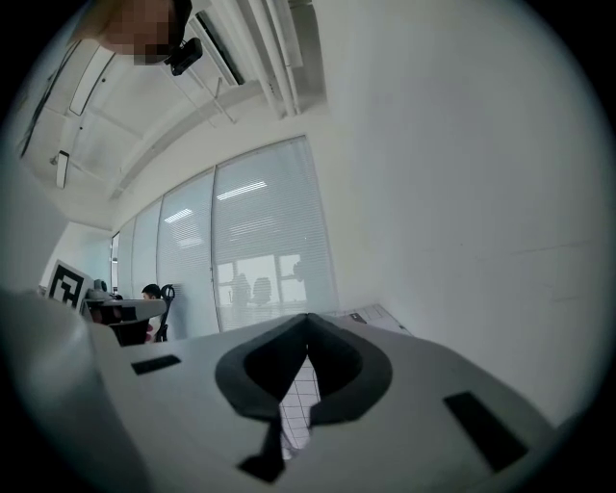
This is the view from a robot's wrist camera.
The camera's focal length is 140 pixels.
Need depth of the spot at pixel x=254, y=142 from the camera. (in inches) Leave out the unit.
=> 51.2
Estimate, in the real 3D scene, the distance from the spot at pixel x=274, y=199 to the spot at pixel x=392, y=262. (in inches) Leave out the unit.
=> 38.7
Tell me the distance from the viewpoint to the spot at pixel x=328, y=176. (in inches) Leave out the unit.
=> 43.6
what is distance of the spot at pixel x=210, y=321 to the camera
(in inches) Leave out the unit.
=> 43.9
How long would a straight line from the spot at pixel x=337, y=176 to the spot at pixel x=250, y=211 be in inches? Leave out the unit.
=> 30.8
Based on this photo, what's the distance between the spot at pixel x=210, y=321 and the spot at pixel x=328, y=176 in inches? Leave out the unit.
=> 65.4
